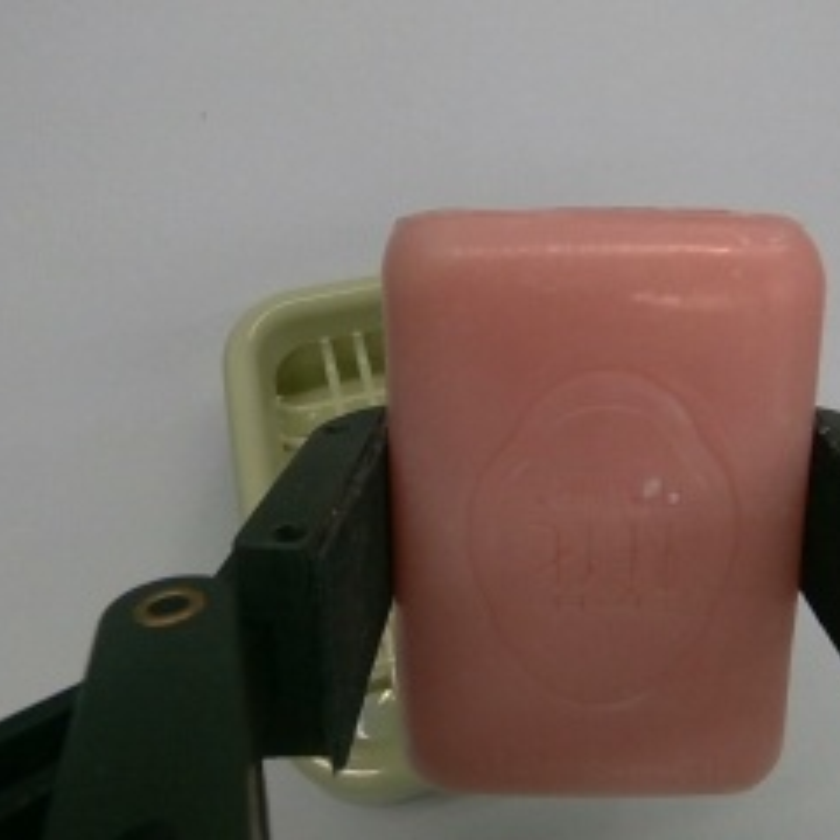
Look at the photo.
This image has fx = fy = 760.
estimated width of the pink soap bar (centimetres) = 4.7
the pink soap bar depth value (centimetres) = 8.2
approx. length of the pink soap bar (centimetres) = 6.9
